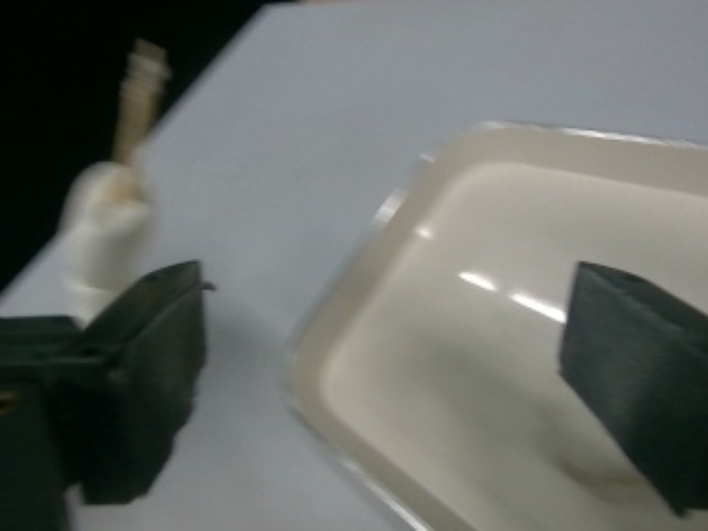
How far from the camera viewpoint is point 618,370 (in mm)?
86

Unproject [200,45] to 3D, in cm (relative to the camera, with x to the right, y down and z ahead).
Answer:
(-23.8, -34.0, 72.9)

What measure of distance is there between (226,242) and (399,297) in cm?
13.8

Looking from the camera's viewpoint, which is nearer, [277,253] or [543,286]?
[543,286]

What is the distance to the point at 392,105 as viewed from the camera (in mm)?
295

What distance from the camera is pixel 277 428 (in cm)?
20.7

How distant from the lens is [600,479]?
0.141 m

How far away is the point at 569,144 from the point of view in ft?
0.637

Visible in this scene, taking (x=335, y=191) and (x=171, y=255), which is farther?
(x=171, y=255)

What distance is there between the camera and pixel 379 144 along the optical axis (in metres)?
0.280

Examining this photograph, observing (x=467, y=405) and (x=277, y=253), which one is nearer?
(x=467, y=405)

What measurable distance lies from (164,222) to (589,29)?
298 mm

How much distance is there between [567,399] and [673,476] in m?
0.087

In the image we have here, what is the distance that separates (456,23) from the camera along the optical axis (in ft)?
1.012

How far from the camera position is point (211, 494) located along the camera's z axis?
205mm

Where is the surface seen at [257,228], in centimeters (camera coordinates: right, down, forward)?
(-6.0, -2.2, 29.4)

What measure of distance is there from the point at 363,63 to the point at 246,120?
0.343 feet

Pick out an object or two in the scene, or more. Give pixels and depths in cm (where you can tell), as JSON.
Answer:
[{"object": "tray", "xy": [485, 222], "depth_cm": 21.1}, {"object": "skewered marshmallows", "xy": [102, 226]}]
